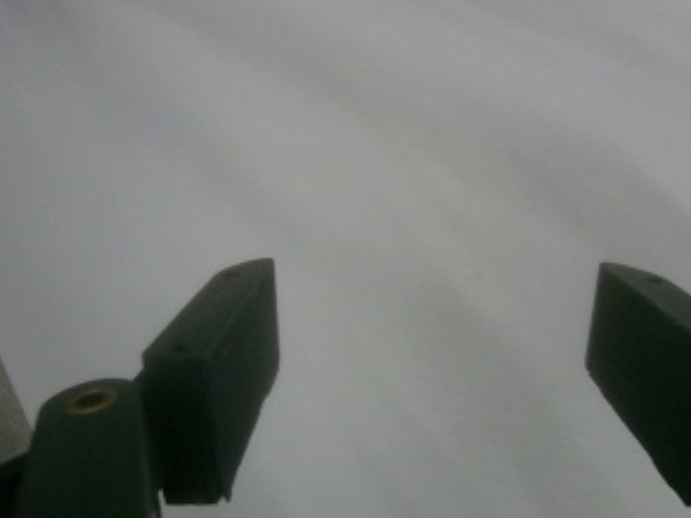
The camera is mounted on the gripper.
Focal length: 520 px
<question>Is pixel x=538, y=438 nearer the camera than pixel x=535, y=171, or is it the reverse?</question>
<answer>Pixel x=538, y=438</answer>
<question>distance from camera to pixel x=1, y=185? I need it in centimeters.</question>
<answer>23.3 centimetres</answer>
<question>What's the depth of pixel x=313, y=419 in this frame? I need it in centimeters.</question>
<answer>18.5 centimetres</answer>
<question>Tell me the distance from the camera to pixel x=502, y=124. I need it in centimeters.</question>
<answer>23.2 centimetres</answer>
<question>Pixel x=27, y=280 — depth? I need it in centimeters.</question>
<answer>21.5 centimetres</answer>
<question>From this vantage point, how far off is pixel x=616, y=329? I need it in centimeters.</question>
<answer>8.7 centimetres</answer>
<question>What distance is there between pixel x=538, y=438 and pixel x=616, y=329? I need it in centimeters.</question>
<answer>10.4 centimetres</answer>
